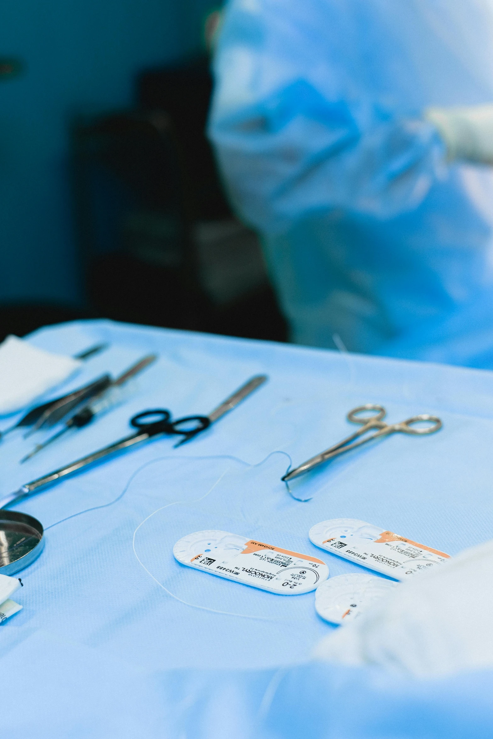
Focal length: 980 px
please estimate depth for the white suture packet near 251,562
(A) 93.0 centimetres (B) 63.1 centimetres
(B)
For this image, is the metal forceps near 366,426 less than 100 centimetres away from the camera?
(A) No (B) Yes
(B)
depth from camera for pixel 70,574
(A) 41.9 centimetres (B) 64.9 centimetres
(B)
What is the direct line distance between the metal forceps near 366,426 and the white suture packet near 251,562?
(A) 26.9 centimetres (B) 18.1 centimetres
(B)
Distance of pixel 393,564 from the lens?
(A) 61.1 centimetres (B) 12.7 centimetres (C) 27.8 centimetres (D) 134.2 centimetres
(A)
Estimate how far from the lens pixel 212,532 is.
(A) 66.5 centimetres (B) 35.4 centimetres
(A)
